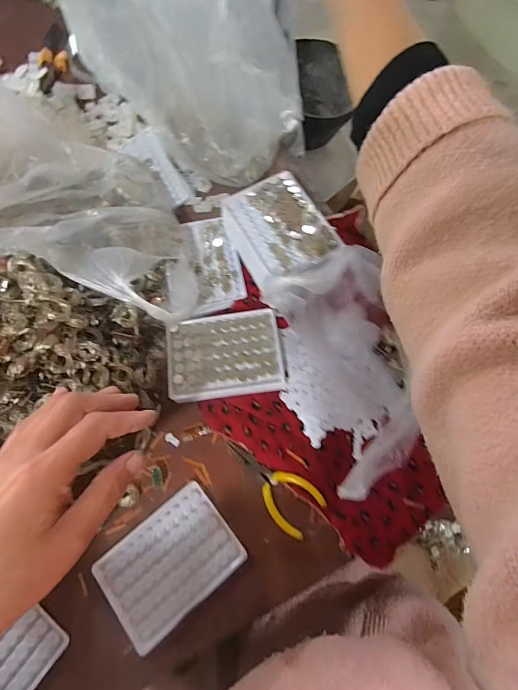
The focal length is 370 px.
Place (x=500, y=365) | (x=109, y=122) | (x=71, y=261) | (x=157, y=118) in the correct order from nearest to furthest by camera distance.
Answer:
(x=500, y=365), (x=71, y=261), (x=157, y=118), (x=109, y=122)

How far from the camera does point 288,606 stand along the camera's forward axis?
1.566 ft

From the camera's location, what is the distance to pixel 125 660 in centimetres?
37.1

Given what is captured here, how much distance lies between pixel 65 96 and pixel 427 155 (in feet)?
2.140

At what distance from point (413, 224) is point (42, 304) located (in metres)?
0.342

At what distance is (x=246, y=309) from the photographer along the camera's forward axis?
46.6 cm

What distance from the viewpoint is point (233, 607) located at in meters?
0.391

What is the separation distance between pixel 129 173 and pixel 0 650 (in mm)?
538

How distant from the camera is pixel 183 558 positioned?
1.292ft

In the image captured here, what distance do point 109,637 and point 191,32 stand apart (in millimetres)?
642

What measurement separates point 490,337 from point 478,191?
3.36 inches

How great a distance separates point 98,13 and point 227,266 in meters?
0.322

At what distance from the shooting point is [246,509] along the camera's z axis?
40.9 centimetres

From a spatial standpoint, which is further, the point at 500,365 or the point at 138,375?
the point at 138,375

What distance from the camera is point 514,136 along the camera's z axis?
20.9 centimetres

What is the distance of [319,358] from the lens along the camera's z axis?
1.496 feet

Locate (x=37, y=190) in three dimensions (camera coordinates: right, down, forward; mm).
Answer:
(-245, -171, 404)

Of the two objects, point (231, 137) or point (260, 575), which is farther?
point (231, 137)

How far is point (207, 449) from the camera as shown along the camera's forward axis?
1.410 ft

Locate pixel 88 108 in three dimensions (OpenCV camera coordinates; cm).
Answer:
(-28.0, -38.7, 59.3)

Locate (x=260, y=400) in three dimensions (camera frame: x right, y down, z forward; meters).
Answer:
(0.001, 0.065, 0.441)

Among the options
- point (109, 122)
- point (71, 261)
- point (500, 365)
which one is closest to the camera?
point (500, 365)

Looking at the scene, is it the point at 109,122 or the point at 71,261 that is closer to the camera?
the point at 71,261
